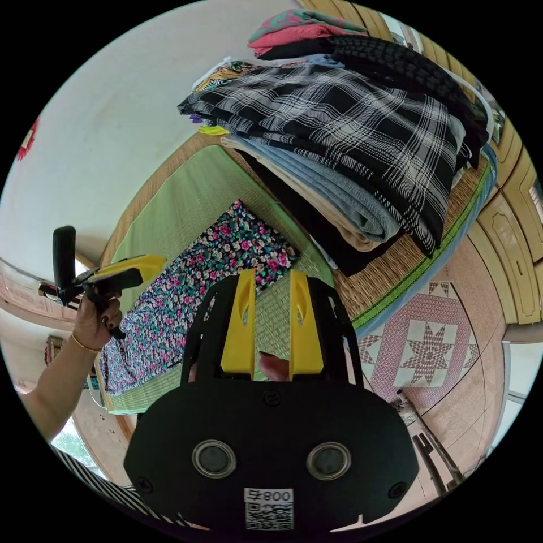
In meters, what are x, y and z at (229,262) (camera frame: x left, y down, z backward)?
(0.073, -0.025, -0.265)

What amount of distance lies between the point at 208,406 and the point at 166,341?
0.323 metres

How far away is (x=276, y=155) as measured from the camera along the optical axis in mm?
157

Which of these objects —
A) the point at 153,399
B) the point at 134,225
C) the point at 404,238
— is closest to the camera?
the point at 404,238

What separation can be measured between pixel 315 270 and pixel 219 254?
168 mm

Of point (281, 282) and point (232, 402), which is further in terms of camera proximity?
point (281, 282)

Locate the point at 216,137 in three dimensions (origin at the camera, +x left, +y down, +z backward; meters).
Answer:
(0.199, -0.493, -0.416)

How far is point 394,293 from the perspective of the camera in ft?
0.570

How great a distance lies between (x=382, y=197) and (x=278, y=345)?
208 millimetres

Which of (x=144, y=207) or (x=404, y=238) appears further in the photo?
(x=144, y=207)

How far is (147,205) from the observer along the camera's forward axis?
458mm

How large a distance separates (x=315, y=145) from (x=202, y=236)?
25.8 centimetres

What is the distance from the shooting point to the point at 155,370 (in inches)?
10.37

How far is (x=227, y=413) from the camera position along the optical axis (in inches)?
1.54

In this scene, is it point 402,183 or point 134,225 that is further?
point 134,225

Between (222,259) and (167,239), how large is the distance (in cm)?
20.9

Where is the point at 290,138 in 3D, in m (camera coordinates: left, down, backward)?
(-0.017, -0.135, -0.120)

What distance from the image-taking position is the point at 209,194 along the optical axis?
330 millimetres

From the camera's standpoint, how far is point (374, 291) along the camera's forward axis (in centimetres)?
18.4

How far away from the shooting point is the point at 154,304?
31.4cm

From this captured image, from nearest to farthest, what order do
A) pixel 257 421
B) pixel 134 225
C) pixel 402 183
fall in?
pixel 257 421, pixel 402 183, pixel 134 225

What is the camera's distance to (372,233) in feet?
0.375

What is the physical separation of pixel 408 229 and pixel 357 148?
0.088m
